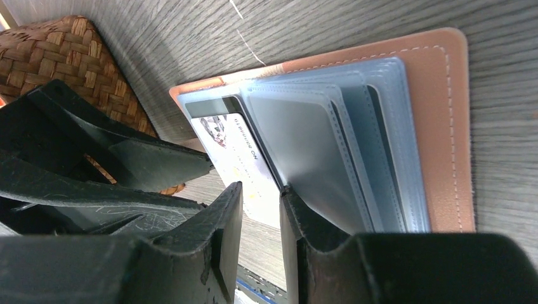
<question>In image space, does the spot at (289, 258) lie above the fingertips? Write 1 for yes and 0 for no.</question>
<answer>0.</answer>
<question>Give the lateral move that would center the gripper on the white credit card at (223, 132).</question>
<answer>2.1 centimeters left.</answer>
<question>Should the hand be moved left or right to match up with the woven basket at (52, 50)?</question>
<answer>Left.</answer>
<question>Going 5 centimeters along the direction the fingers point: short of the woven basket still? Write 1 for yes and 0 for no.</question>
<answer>1</answer>
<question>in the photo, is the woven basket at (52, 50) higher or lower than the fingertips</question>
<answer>Higher.</answer>
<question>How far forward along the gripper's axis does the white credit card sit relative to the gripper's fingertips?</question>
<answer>2.7 centimeters.</answer>
